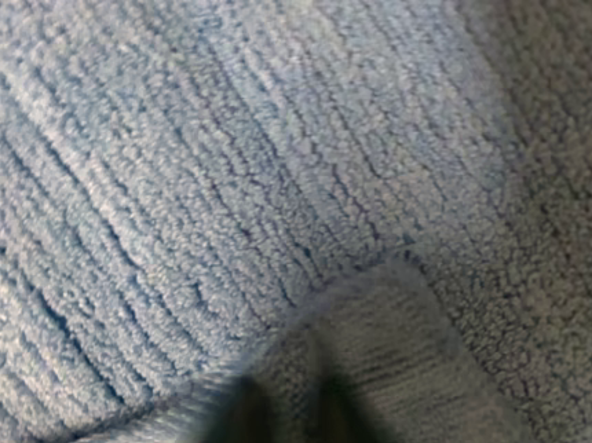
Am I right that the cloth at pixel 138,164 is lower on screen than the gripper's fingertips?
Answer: no
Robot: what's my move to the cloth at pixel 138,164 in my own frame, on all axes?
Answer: 1 inch to the left, 2 inches up and 1 inch forward
